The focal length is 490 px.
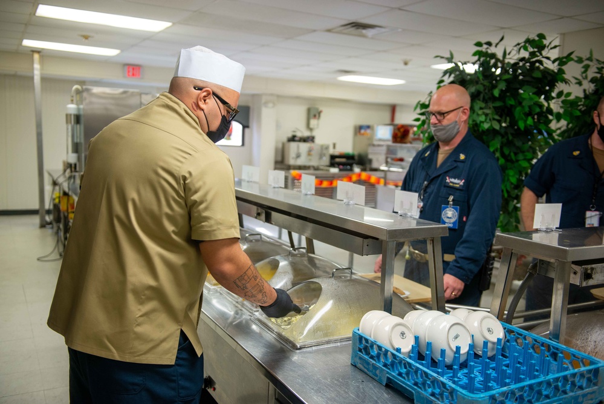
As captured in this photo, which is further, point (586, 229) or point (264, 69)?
point (264, 69)

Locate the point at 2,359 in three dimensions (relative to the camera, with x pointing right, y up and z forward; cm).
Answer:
(-202, -106, 328)

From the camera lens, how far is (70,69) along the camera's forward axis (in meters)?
7.80

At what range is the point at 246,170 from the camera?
9.82 ft

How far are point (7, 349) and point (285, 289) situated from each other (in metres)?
2.62

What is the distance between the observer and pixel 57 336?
3.71 m

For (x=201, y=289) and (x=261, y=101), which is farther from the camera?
(x=261, y=101)

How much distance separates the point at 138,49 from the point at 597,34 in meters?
5.35

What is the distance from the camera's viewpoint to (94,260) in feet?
4.24

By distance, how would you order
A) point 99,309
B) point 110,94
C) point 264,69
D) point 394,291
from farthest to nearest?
1. point 264,69
2. point 110,94
3. point 394,291
4. point 99,309

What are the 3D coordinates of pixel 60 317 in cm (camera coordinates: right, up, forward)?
(-70, -33, 141)

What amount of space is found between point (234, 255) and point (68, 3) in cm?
402

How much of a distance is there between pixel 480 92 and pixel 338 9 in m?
1.48

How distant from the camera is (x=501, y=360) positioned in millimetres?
1229

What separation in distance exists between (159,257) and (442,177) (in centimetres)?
184

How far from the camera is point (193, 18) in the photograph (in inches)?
183

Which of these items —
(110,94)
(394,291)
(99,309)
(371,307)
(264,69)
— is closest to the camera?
(99,309)

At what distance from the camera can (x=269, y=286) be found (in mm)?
1480

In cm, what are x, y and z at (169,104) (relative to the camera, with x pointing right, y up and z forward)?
(-38, 28, 138)

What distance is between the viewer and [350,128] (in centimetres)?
1151

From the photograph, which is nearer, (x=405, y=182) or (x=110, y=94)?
(x=405, y=182)

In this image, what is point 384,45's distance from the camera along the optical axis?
18.0ft

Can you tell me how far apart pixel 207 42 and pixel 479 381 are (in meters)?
5.43
